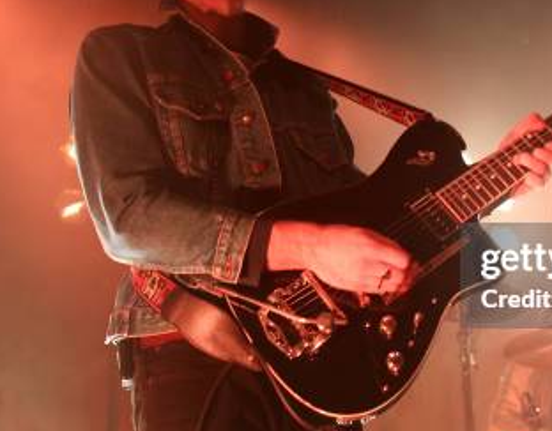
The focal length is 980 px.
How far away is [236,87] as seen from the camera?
231 cm

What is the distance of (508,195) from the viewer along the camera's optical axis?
7.37 feet

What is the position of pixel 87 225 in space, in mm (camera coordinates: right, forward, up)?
(-1197, 6442, -56)

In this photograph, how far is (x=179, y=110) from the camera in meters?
2.16

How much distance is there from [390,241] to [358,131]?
495cm

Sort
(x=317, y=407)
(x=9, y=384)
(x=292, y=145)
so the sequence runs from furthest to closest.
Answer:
1. (x=9, y=384)
2. (x=292, y=145)
3. (x=317, y=407)

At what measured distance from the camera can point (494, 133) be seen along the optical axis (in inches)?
280

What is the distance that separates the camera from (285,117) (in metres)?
2.35

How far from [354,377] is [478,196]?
0.55 m

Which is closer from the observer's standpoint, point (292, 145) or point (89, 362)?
point (292, 145)

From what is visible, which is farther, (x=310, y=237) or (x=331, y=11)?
(x=331, y=11)

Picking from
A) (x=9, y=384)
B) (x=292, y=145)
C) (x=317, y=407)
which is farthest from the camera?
(x=9, y=384)

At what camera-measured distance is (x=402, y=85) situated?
699cm

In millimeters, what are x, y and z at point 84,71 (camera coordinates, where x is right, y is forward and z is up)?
(-418, 2173, 316)

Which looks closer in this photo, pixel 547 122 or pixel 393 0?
pixel 547 122

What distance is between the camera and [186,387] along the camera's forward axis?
194 centimetres

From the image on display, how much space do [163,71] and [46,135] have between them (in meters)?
4.41

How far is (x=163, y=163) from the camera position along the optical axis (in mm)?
2087

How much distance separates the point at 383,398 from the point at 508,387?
485 cm

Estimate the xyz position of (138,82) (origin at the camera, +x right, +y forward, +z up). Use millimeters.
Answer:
(-299, 2170, 293)

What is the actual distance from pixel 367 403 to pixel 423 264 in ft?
1.16

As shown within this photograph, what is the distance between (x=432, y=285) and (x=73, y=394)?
4442 millimetres

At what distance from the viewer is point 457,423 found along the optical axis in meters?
6.80
